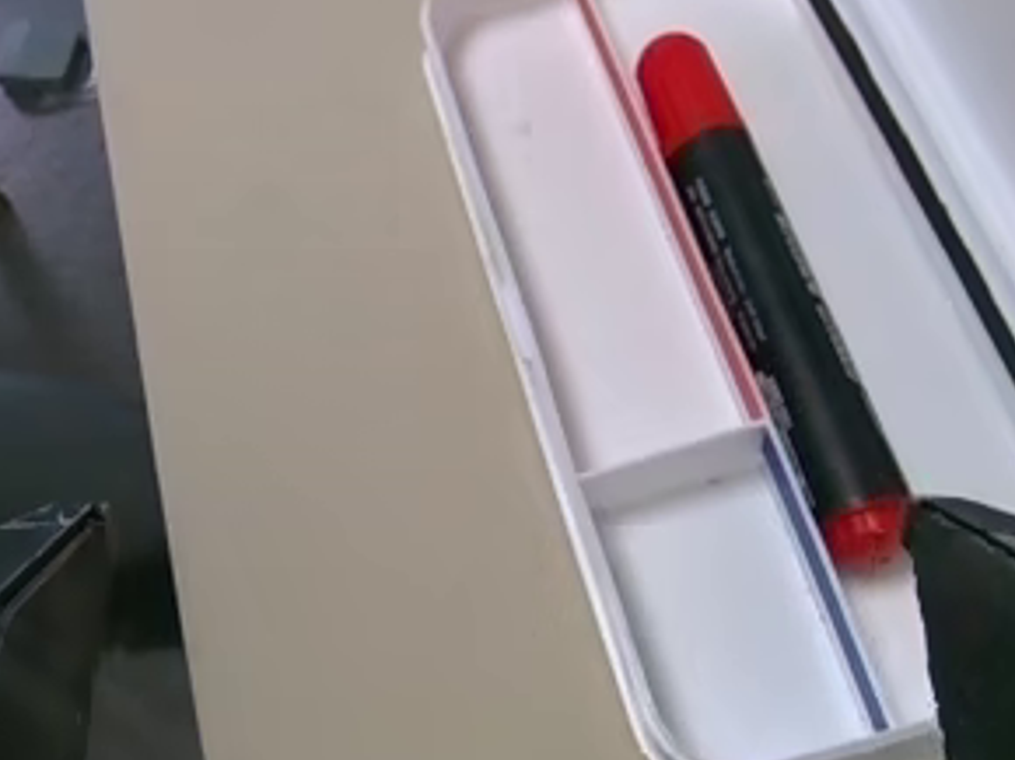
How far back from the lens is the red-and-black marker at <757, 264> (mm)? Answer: Roughly 260 millimetres from the viewpoint.
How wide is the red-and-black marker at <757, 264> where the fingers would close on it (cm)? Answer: It's about 1.6 centimetres across.
